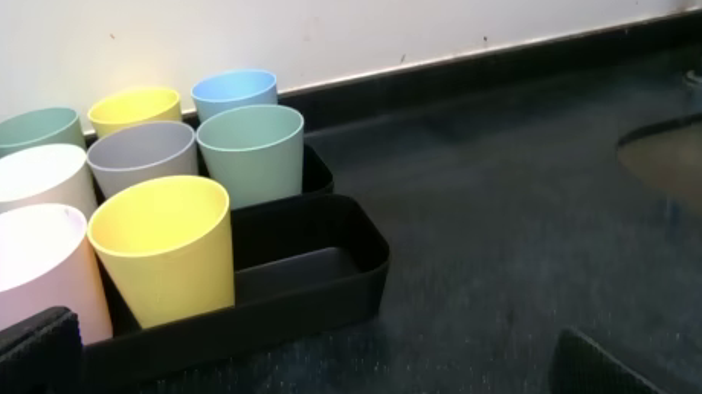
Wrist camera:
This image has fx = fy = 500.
If you stood where the camera is, facing the same way, which way, left or right, would you turn your head to look straight at the green cup at <23, 127>? left
To get the yellow cup at <159, 234> out of the picture by the longest sideways route, do I slide it left or right? right
If a sheet slid horizontally across the camera's lens and covered the yellow cup at <159, 234> before the green cup at <23, 127>, which side did it come in from, left or right? right
